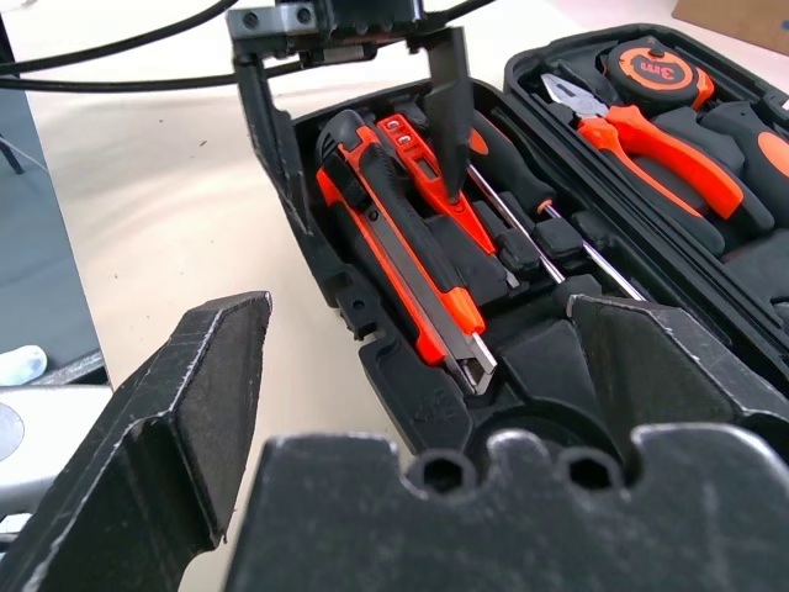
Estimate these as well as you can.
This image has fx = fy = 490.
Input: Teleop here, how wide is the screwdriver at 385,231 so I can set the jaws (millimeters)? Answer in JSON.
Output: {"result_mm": 32}
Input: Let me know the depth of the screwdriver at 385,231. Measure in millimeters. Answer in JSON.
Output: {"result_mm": 222}
